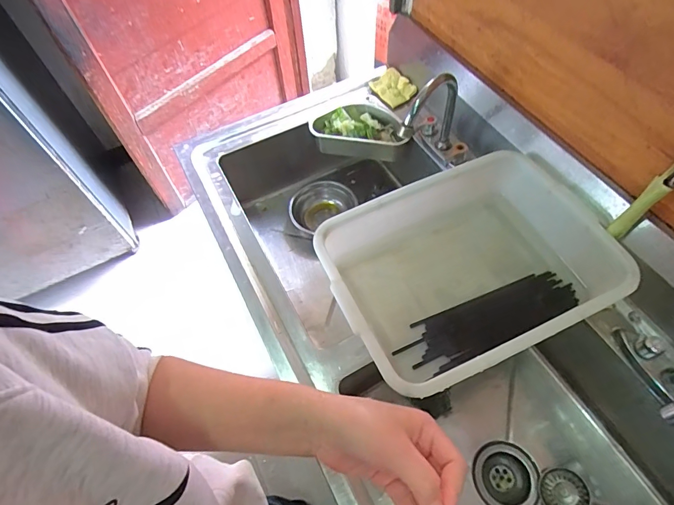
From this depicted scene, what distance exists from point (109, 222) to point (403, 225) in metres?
1.042

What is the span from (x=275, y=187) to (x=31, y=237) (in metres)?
0.784

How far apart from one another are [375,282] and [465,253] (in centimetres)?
16.9

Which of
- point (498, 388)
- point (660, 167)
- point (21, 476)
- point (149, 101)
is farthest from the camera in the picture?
point (149, 101)

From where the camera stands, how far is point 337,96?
0.922m

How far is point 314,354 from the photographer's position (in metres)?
0.628

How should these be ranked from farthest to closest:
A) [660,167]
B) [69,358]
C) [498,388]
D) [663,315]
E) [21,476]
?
[498,388] → [663,315] → [660,167] → [69,358] → [21,476]

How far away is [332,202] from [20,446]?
833mm

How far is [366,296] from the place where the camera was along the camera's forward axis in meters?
0.663

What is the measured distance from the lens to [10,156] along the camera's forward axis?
40.56 inches

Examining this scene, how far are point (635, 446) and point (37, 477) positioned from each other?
0.828 meters

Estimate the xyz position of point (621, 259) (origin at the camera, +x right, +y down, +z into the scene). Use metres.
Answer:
(0.404, 0.010, 0.564)

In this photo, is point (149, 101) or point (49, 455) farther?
point (149, 101)

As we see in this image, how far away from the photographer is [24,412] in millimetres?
188

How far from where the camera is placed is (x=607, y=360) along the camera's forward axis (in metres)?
0.648

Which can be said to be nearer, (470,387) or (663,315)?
(663,315)

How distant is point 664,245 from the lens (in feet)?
1.871

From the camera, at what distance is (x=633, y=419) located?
2.118ft

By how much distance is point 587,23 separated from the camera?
1.795 feet

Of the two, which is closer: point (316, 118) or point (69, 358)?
point (69, 358)

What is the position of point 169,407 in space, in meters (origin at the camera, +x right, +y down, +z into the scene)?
(-0.145, 0.134, 0.342)

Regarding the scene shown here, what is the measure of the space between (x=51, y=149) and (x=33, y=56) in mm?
482

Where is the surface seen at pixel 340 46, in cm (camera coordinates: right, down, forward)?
(1.7, -91.9, 177.1)
